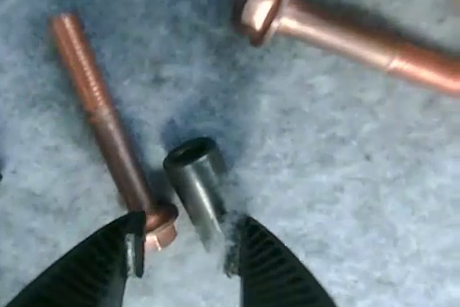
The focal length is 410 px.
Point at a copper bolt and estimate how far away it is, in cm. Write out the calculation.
Location: (71, 40)
Edge pixels: (58, 15), (169, 244)
Apparent size = √((169 − 58)² + (244 − 15)²) = 254 px
Actual size ≈ 7.4 cm
Depth = focal length × actual size / apparent size = 410 × 7.4 / 254 = 11.9 cm
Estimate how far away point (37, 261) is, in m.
0.146
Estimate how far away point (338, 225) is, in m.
0.143
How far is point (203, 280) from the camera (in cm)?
15.0
